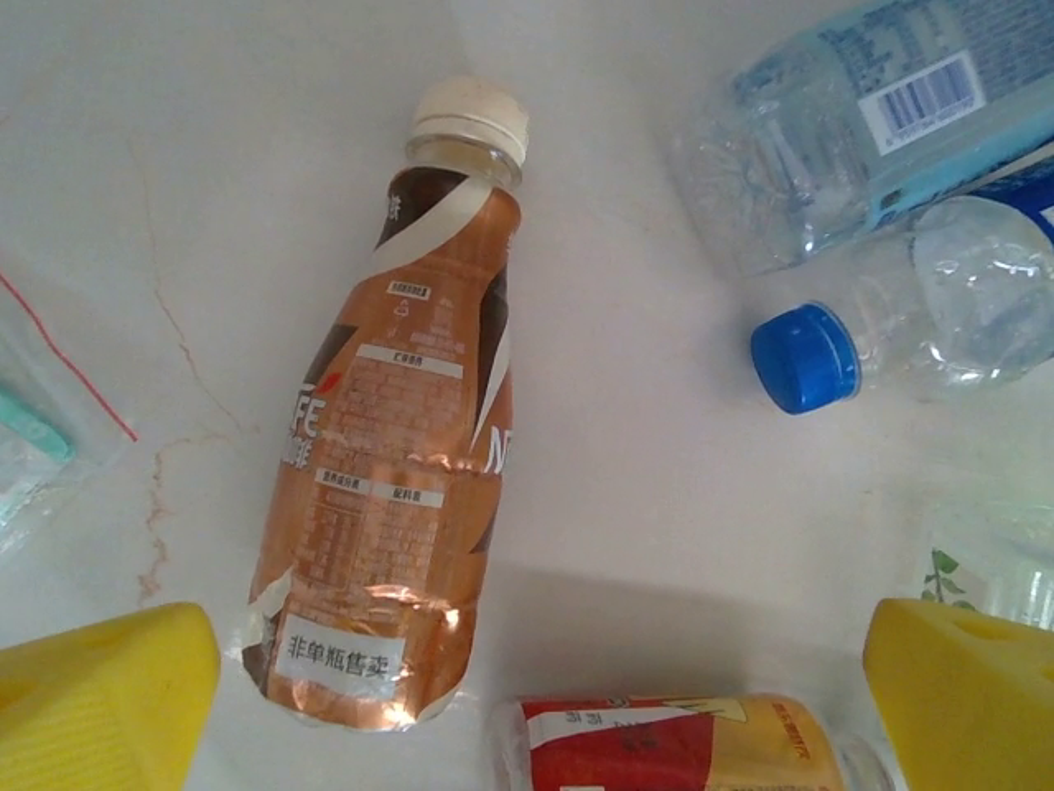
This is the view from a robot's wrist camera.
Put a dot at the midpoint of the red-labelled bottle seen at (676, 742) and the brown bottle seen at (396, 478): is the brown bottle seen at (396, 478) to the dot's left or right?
left
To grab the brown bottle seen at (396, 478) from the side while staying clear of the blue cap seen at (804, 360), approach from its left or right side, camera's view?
left
